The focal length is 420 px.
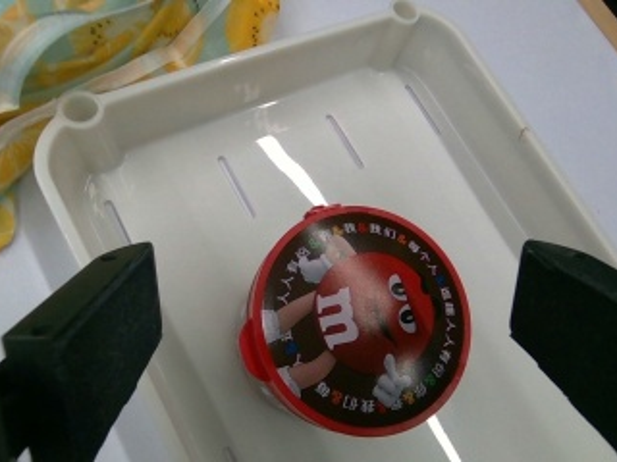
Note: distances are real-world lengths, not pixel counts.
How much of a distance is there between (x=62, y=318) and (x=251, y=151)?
15.8 cm

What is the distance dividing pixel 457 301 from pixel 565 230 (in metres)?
0.121

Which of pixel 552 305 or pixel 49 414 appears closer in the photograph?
pixel 49 414

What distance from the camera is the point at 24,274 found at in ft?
0.554

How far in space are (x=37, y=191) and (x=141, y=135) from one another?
5.1 cm

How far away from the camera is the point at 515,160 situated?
219mm

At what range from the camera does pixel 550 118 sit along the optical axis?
0.273 m

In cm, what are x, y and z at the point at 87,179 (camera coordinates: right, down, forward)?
(-9.8, -2.3, 18.3)

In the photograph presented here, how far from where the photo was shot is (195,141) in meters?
0.204

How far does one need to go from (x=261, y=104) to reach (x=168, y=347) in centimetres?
12.8

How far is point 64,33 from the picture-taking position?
0.457ft

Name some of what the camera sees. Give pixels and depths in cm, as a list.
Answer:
- cartoon candy lid [357, 318]: 11.5 cm

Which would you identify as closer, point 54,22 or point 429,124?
point 54,22

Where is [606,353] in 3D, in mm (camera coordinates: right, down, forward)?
(50, 21, 72)

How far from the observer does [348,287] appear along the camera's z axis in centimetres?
11.7

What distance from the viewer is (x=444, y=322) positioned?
0.401 feet

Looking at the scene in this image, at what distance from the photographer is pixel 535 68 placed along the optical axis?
11.17 inches

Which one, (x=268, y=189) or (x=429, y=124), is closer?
(x=268, y=189)
